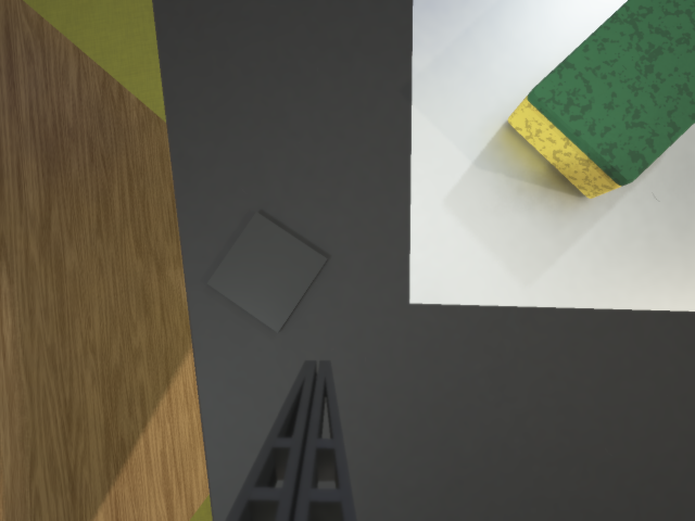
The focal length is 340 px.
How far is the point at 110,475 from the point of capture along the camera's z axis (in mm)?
436

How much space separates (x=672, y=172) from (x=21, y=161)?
1.921ft

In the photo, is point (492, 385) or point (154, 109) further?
point (154, 109)

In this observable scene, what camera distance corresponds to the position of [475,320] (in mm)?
184

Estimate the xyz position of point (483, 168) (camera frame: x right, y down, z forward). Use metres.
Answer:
(0.076, -0.051, 0.191)

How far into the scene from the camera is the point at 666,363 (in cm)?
17.8

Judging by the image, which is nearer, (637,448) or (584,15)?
(637,448)

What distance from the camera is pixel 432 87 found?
0.196 meters

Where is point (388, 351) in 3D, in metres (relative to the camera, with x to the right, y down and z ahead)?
(0.022, 0.049, 0.185)

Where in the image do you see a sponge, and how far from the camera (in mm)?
(616, 97), 161 mm

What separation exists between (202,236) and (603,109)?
0.215m

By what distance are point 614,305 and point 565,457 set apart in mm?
83

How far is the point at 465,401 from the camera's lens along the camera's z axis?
0.181 meters

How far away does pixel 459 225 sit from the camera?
189 mm

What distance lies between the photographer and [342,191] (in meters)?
0.194

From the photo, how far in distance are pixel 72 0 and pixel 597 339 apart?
158.8cm

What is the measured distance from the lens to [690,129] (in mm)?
188

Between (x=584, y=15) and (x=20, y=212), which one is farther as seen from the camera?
(x=20, y=212)
